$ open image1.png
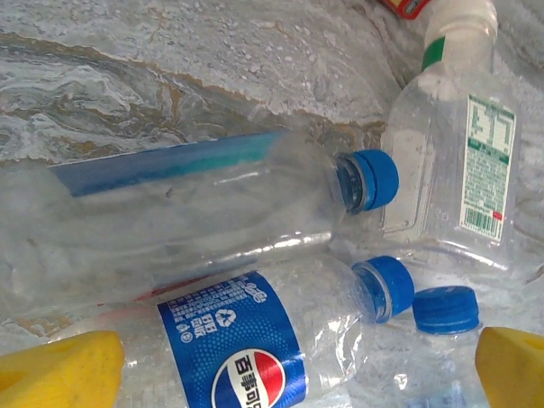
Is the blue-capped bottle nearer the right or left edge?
left
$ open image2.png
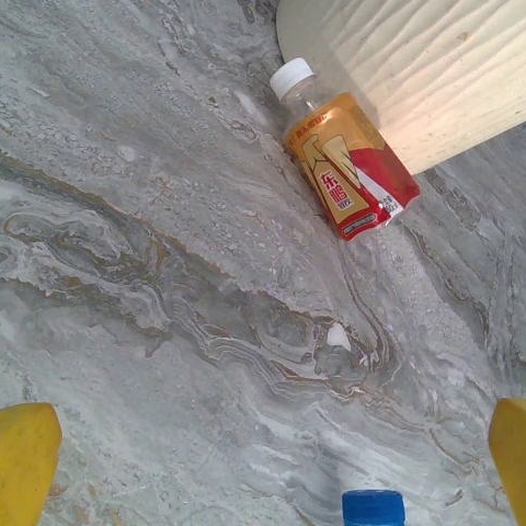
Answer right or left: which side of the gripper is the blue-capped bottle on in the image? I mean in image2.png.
right
